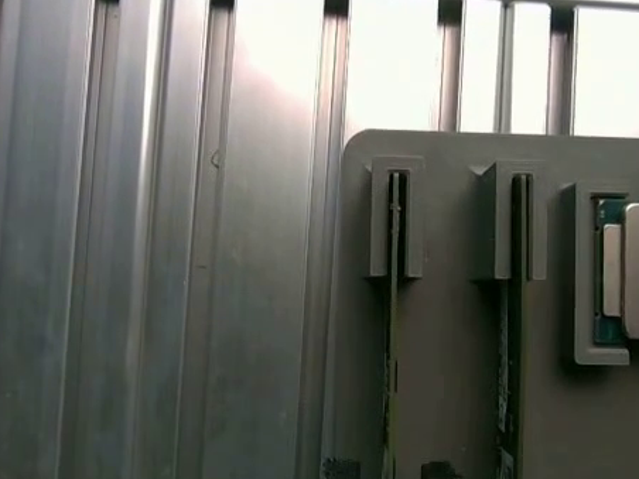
Who is nearer to the camera, the ram located at x=392, y=363 or the point at x=82, y=48? Tell me briefly.
The ram located at x=392, y=363, it seems.
how far is it the ribbed metal table located at x=126, y=349 to the point at x=30, y=277
Tell me briefly.
0.041 metres
depth of the ribbed metal table located at x=126, y=349
Answer in a sentence.
That's 0.193 metres.
What distance separates the grey holder located at x=619, y=461 from the camera? Tell me briefly.
0.171 metres from the camera.
